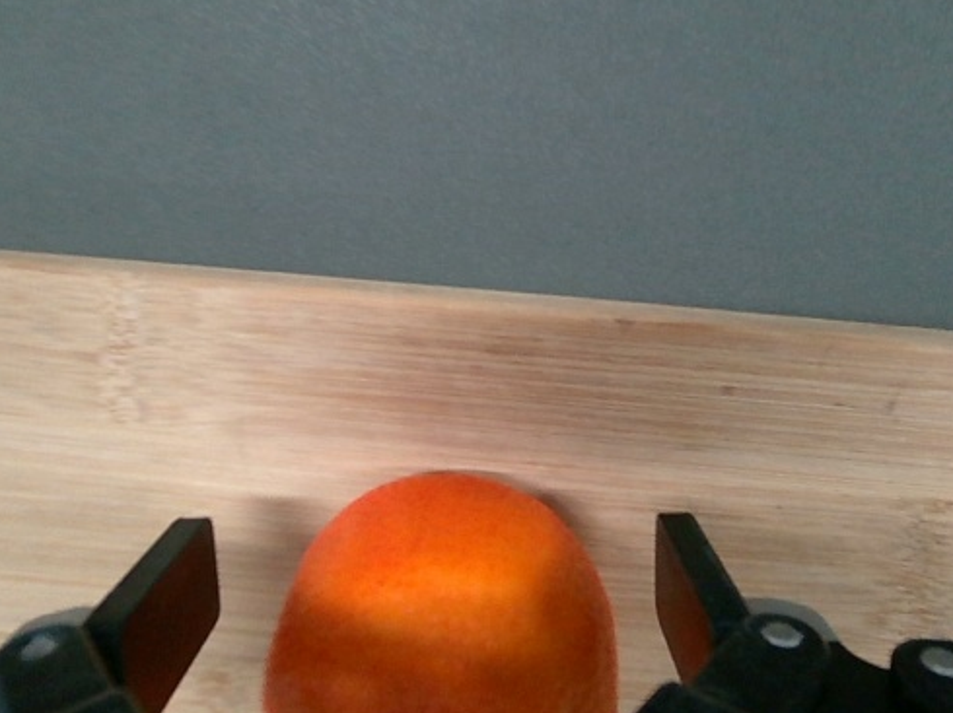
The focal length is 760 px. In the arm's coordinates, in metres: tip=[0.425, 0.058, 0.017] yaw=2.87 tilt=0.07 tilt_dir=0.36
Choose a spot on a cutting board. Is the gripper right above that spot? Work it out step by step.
Cutting board: at (889, 476)
Going straight down, the gripper lands at: (439, 564)
Offset right in the picture ≈ 0.099 m
Offset up in the picture ≈ 0.017 m
Picture right, in the arm's axes = (cos(yaw), sin(yaw)) = (cos(2.87), sin(2.87)) = (-0.963, 0.268)
Picture up, in the arm's axes = (-sin(yaw), cos(yaw)) = (-0.268, -0.963)
Move = offset right * picture right + offset up * picture up = 0.099 * (-0.963, 0.268) + 0.017 * (-0.268, -0.963) = (-0.100, 0.010) m
Target = tip + move = (0.425, 0.058) + (-0.100, 0.010) = (0.325, 0.068) m
Distance to move = sqrt((-0.100)^2 + 0.010^2) = 0.100 m
Lined up (within 0.02 m)? 0.100 >= 0.02, so no
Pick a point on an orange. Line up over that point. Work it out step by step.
Orange: at (448, 607)
Going straight down, the gripper lands at: (439, 564)
Offset right in the picture ≈ 0.006 m
Offset up in the picture ≈ 0.011 m (measured in the arm's xy plane; from this camera angle, the point appears below the landing spot)
Picture right, in the arm's axes = (cos(yaw), sin(yaw)) = (cos(2.87), sin(2.87)) = (-0.963, 0.268)
Picture up, in the arm's axes = (-sin(yaw), cos(yaw)) = (-0.268, -0.963)
Move = offset right * picture right + offset up * picture up = 0.006 * (-0.963, 0.268) + 0.011 * (-0.268, -0.963) = (-0.009, -0.009) m
Target = tip + move = (0.425, 0.058) + (-0.009, -0.009) = (0.416, 0.049) m
Distance to move = sqrt((-0.009)^2 + (-0.009)^2) = 0.013 m
Lined up before moving (within 0.02 m)? 0.013 < 0.02, so yes
